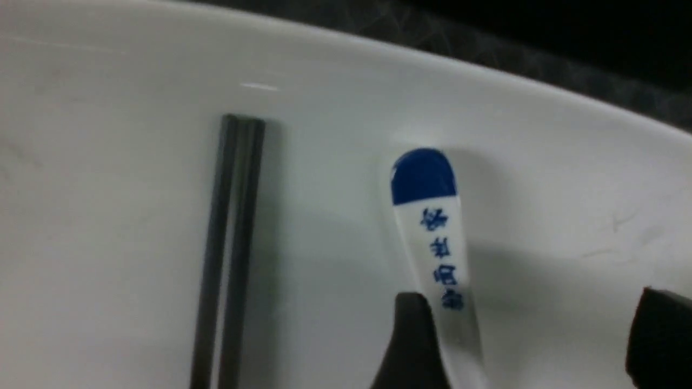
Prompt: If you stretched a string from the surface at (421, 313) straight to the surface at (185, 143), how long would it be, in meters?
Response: about 0.068 m

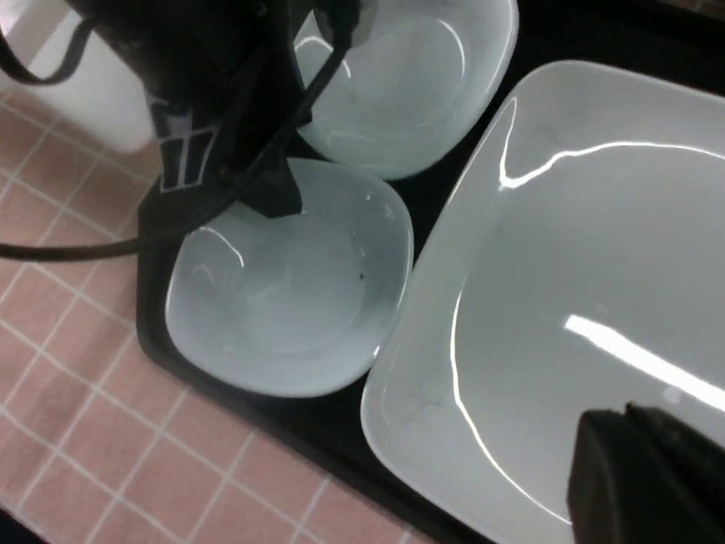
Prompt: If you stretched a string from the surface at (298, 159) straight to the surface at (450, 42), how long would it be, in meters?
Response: about 0.114 m

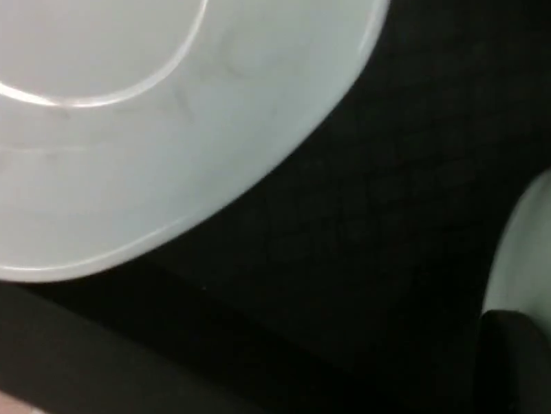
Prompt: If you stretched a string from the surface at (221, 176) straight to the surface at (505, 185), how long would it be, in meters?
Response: about 0.089 m

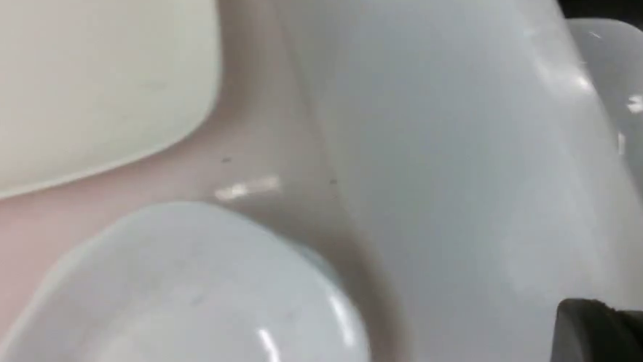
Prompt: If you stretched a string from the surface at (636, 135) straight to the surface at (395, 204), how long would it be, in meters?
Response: about 0.177 m

